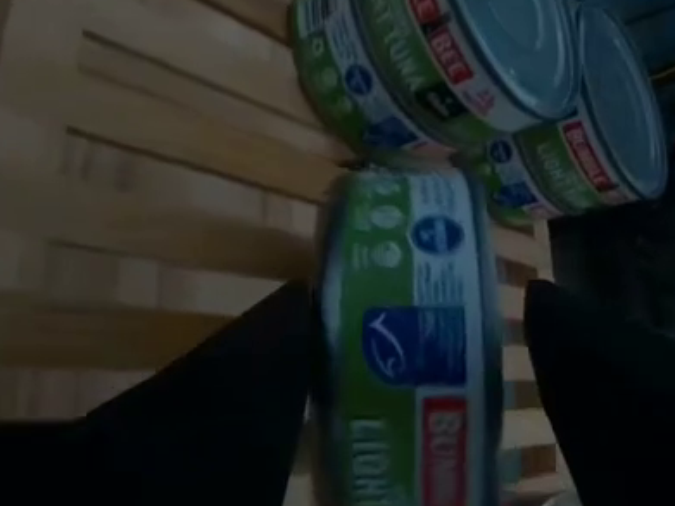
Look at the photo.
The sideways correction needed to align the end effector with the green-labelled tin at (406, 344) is 0.4 centimetres to the left.
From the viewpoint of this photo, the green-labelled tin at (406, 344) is 9.1 centimetres away.
